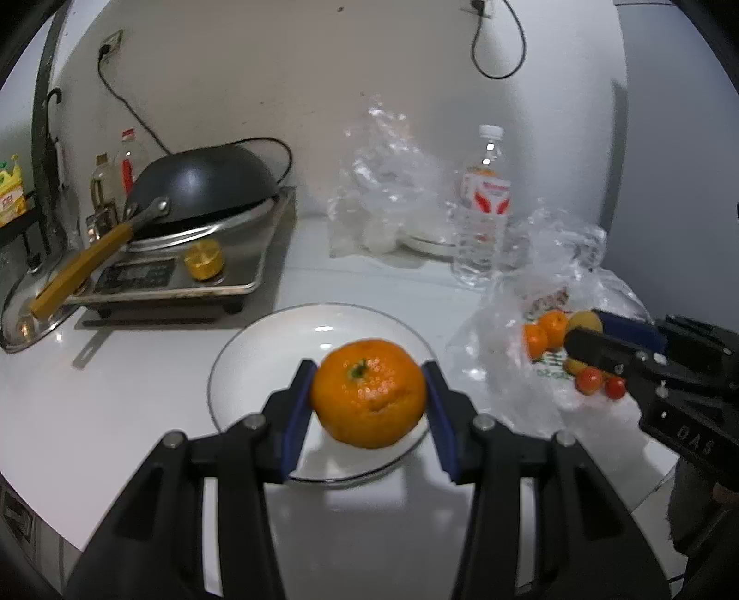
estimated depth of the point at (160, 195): 30.5 cm
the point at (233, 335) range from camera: 27.9 cm
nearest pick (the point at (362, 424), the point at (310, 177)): the point at (362, 424)
